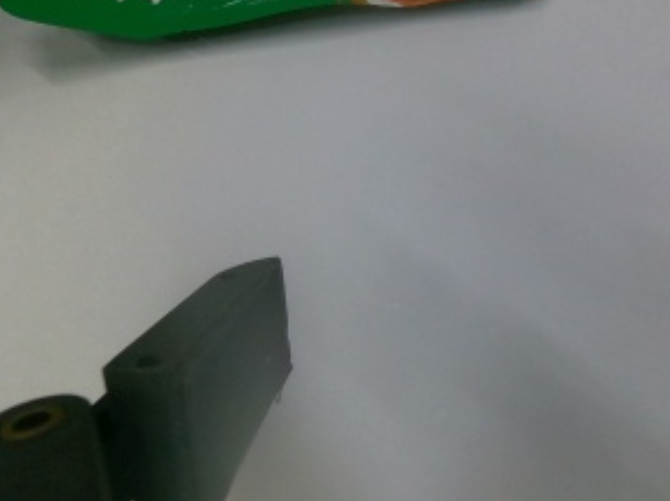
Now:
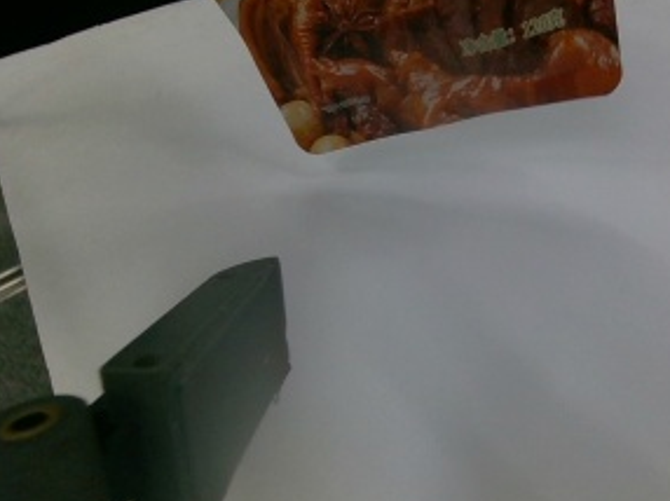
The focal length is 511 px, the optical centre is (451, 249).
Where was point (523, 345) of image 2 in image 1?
[424, 203]
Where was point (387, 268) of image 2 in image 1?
[252, 142]
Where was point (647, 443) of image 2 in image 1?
[571, 283]
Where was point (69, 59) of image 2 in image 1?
out of view
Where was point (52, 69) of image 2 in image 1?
out of view
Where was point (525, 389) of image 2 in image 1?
[433, 251]
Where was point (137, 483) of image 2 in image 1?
on the gripper
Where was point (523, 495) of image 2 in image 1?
[444, 362]
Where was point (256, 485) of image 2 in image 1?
hidden
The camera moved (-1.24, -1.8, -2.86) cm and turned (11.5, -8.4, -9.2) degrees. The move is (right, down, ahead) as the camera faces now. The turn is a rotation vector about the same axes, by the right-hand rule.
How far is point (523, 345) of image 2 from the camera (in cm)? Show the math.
Match in image 1: (424, 203)
Lens distortion: small
With the camera's turn undone = (424, 203) rotated by (-11.5, 8.4, 9.2) degrees = (498, 308)
Parallax in y = 308 - 345 = -37 px
Pixels from centre = 308 - 249 = 59 px
Depth = (focal length · move down - pixels from centre · move ahead) / parallax = (511 · (-1.8) - 59 · (-2.86)) / (-37) = (-919.8 - (-168.74)) / (-37) = -751.06 / (-37) = 20.3 cm
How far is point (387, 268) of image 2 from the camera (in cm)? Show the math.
Match in image 1: (252, 142)
Lens distortion: small
With the camera's turn undone = (252, 142) rotated by (-11.5, 8.4, 9.2) degrees = (348, 226)
Parallax in y = 226 - 268 = -42 px
Pixels from centre = 226 - 249 = -23 px
Depth = (focal length · move down - pixels from centre · move ahead) / parallax = (511 · (-1.8) - (-23) · (-2.86)) / (-42) = (-919.8 - 65.78) / (-42) = -985.58 / (-42) = 23.5 cm
